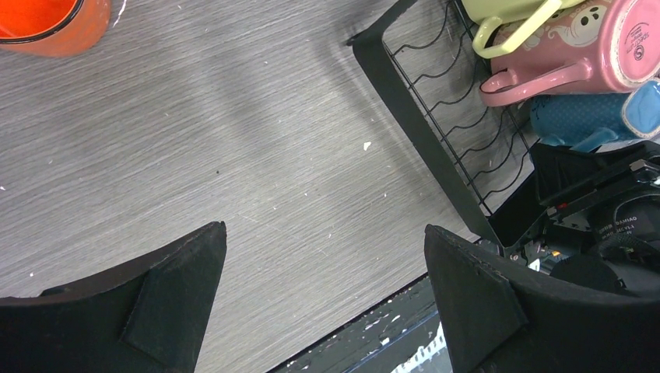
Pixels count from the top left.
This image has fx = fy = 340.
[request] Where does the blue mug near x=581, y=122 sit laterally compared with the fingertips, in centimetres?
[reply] right by 26.5
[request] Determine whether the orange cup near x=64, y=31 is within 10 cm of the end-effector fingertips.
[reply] No.
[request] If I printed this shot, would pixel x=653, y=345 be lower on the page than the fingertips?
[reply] Yes.
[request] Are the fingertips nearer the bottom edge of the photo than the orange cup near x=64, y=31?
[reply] Yes.
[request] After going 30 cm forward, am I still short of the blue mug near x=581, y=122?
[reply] No.
